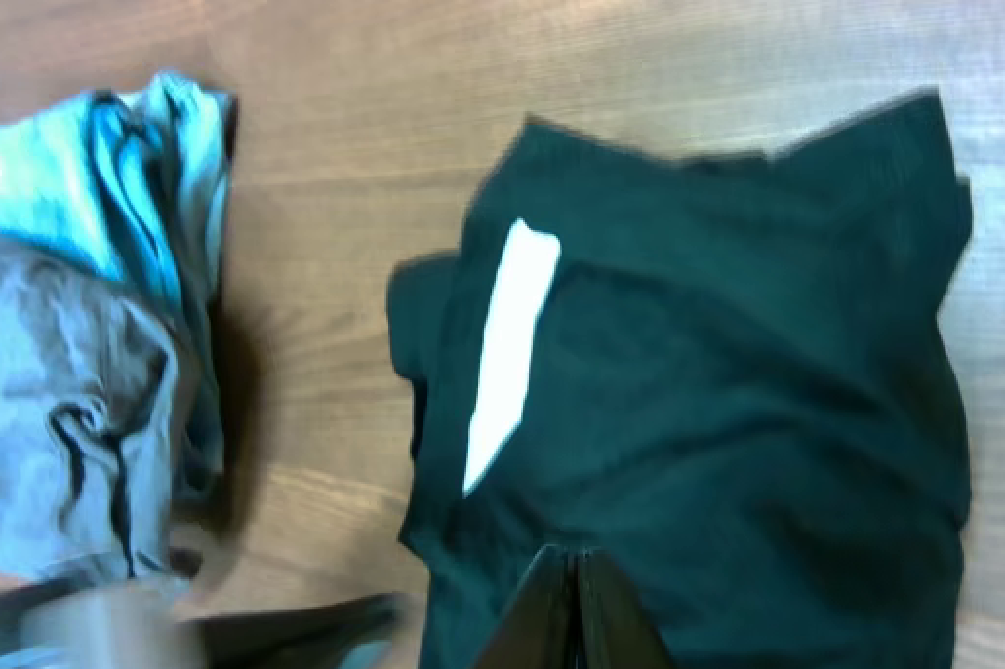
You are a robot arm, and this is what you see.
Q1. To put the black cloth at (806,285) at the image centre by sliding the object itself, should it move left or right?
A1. left

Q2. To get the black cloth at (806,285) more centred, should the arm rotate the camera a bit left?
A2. no

